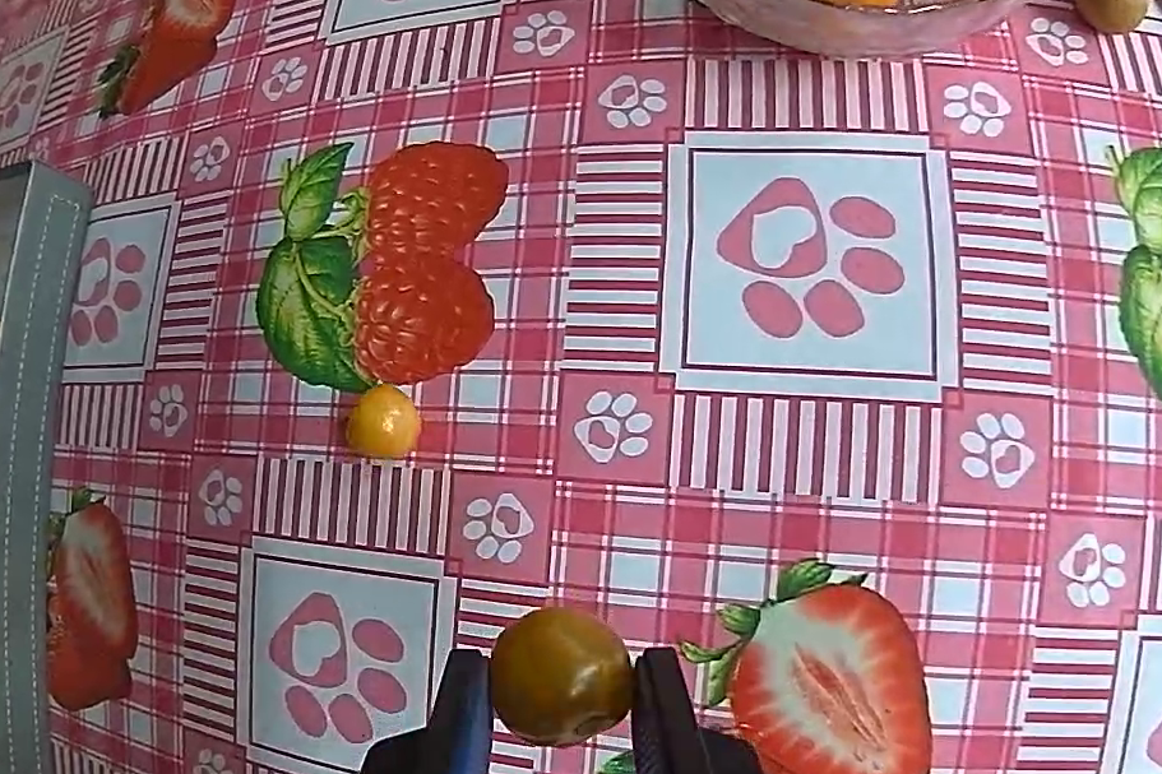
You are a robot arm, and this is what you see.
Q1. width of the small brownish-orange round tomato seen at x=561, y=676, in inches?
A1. Approximately 0.8 inches

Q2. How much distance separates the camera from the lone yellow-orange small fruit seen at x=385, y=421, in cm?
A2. Approximately 20.6 centimeters

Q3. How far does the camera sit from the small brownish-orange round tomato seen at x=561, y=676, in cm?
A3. Approximately 11.0 centimeters

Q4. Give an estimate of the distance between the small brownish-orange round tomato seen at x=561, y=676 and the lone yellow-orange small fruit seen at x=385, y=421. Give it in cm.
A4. Approximately 11.5 centimeters

